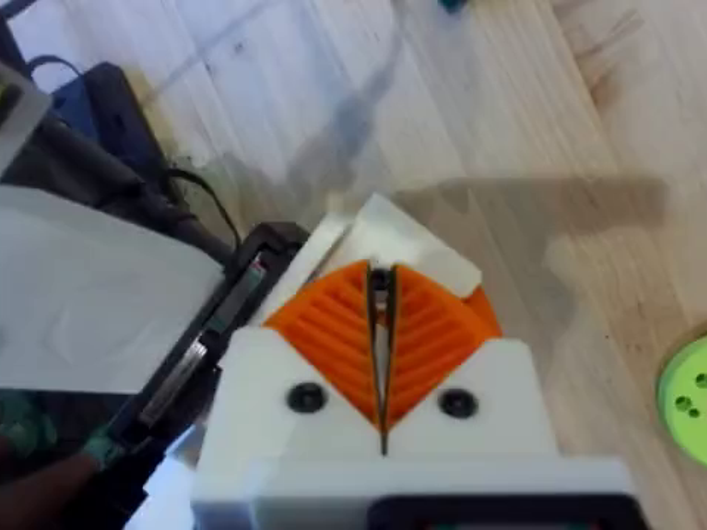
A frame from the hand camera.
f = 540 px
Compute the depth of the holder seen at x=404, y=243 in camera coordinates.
Roughly 0.198 m from the viewpoint.
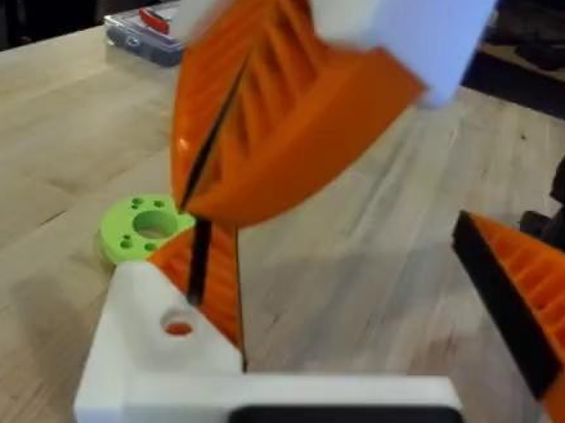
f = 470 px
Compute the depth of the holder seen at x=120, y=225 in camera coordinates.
Roughly 0.378 m from the viewpoint.
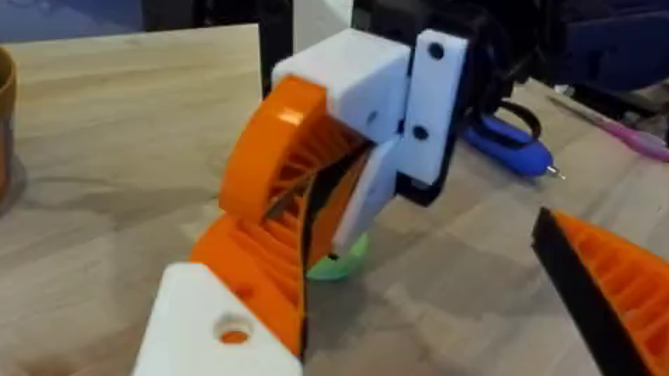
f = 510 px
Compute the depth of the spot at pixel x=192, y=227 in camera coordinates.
Roughly 0.400 m from the viewpoint.
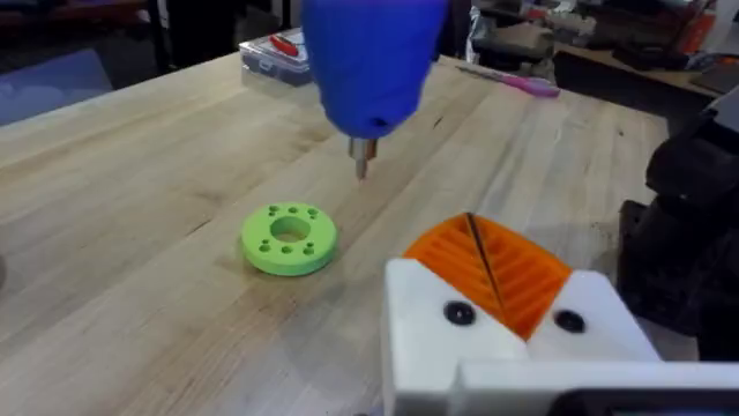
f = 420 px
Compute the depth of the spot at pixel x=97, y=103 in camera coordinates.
Roughly 0.583 m from the viewpoint.
